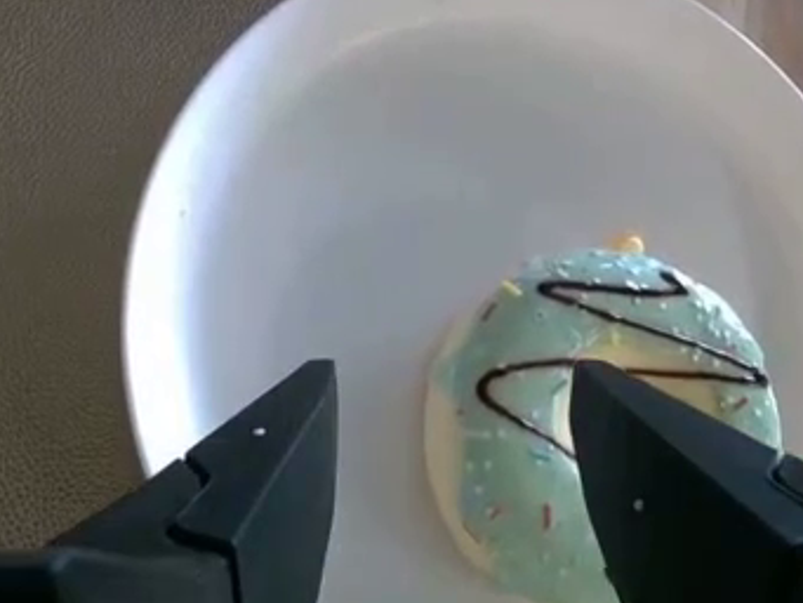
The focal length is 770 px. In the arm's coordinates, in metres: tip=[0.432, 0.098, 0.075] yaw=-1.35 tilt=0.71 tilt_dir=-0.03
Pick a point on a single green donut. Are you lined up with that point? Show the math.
Single green donut: at (519, 488)
Where the gripper would land if it went straight down: (377, 435)
Error right in the picture ≈ 0.024 m
Error up in the picture ≈ -0.013 m
Picture right, in the arm's axes = (cos(yaw), sin(yaw)) = (cos(-1.35), sin(-1.35)) = (0.219, -0.976)
Picture up, in the arm's axes = (-sin(yaw), cos(yaw)) = (0.976, 0.219)
Move = error right × picture right + error up × picture up = 0.024 × (0.219, -0.976) + (-0.013) × (0.976, 0.219) = (-0.007, -0.026) m
Goal = tip + move = (0.432, 0.098) + (-0.007, -0.026) = (0.425, 0.072) m
Length of the move = √((-0.007)² + (-0.026)²) = 0.027 m
Lined up (within 0.02 m)? 0.027 ≥ 0.02, so no
